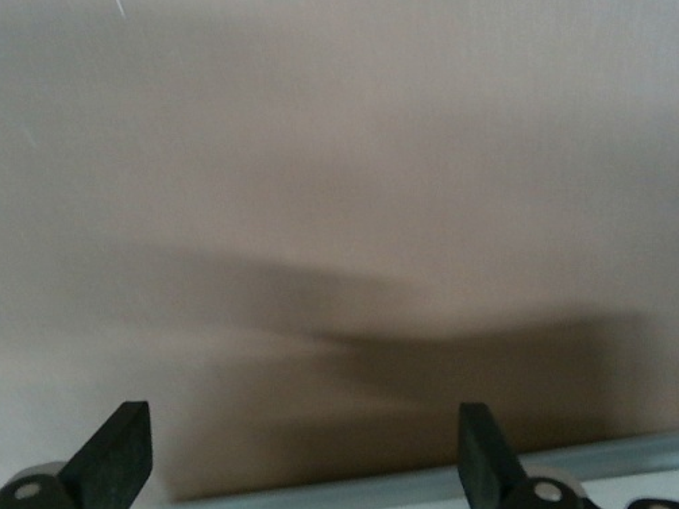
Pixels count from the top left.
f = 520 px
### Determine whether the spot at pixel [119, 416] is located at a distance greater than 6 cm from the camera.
Yes.

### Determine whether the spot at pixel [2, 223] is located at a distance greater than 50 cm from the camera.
No.

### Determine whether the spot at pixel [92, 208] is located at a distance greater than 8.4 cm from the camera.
Yes.

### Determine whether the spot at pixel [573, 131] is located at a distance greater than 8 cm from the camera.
Yes.

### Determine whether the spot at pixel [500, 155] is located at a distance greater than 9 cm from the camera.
Yes.

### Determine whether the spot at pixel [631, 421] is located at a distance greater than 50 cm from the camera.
No.

